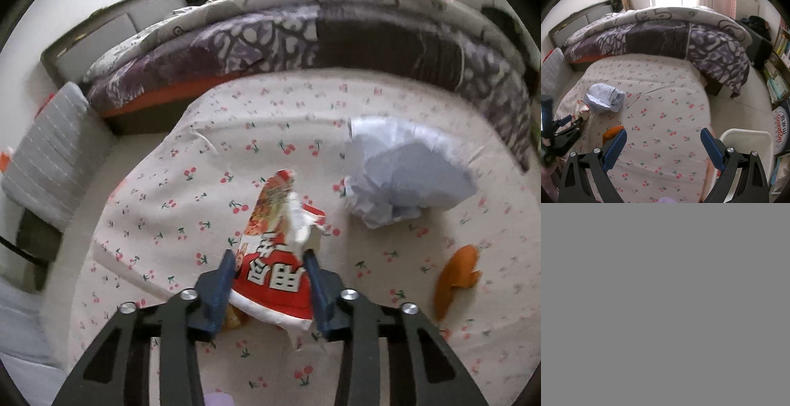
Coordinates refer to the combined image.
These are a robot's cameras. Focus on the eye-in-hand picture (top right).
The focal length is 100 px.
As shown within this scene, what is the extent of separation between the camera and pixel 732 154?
2.31 inches

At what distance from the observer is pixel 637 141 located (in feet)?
0.600

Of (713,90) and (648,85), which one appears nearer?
(648,85)

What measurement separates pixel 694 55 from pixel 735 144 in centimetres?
32.3

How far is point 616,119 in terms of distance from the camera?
0.691 feet

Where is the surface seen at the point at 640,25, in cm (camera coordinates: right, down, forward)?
(-11.3, -35.4, 34.7)

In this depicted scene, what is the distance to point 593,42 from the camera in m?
0.402

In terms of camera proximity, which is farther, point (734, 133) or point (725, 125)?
point (725, 125)

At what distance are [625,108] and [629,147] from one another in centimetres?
9.5

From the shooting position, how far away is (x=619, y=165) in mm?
154

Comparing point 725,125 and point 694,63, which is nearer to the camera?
point 694,63

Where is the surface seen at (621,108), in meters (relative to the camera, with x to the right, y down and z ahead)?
(-0.110, 0.017, 0.225)

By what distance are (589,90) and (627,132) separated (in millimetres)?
146

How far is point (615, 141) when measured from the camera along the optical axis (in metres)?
0.081

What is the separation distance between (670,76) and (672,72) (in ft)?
0.065

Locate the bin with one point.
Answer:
[748,141]

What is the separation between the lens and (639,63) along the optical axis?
0.305 meters

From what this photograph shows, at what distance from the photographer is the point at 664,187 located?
0.428 feet
